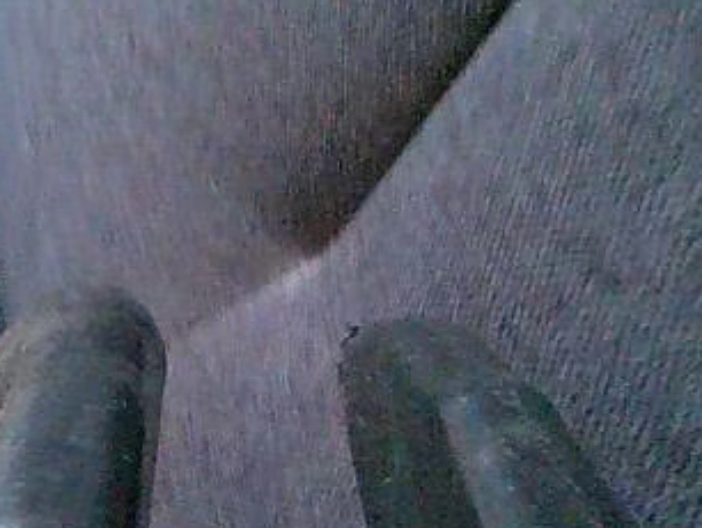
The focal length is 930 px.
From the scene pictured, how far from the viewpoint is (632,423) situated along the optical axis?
0.114 meters

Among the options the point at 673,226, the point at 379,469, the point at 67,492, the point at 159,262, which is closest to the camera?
the point at 67,492

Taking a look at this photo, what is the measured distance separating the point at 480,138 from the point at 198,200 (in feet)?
0.244

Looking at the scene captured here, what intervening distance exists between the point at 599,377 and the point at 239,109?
0.096 meters

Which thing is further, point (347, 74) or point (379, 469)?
point (347, 74)

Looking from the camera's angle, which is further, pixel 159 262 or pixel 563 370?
pixel 159 262

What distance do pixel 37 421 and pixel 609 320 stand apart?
0.078 m

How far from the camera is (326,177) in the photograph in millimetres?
176

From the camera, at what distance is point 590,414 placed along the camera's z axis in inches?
4.66

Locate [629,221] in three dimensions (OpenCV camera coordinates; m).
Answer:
(0.034, -0.005, 0.122)

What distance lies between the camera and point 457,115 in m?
0.152

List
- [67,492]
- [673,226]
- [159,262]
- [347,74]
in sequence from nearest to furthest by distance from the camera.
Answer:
[67,492], [673,226], [347,74], [159,262]

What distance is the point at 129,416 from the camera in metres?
0.072

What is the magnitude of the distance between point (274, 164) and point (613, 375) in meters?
0.086

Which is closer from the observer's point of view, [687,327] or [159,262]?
[687,327]

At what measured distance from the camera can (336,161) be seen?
0.570 feet

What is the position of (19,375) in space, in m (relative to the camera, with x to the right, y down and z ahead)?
(-0.027, 0.009, 0.072)

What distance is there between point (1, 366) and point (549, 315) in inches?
2.99

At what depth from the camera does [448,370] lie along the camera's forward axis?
0.288ft

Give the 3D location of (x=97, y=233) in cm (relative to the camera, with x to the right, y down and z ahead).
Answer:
(-6.4, -0.8, 22.3)

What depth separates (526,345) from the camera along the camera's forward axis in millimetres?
129

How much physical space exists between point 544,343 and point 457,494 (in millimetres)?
60

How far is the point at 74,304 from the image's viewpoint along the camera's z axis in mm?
86
